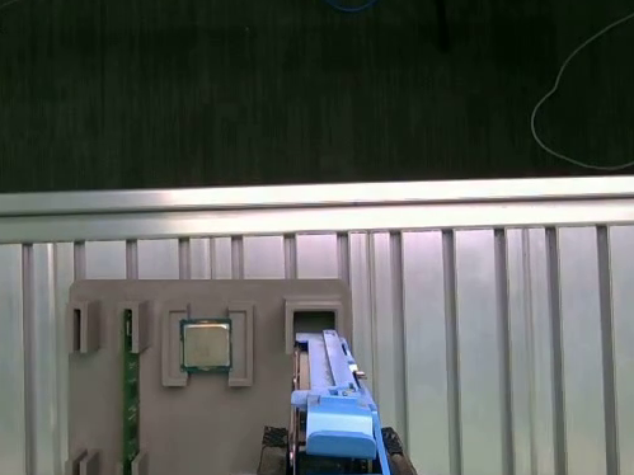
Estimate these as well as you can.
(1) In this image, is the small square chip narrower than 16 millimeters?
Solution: No.
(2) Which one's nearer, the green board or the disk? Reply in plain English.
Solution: Pretty sure it's the disk.
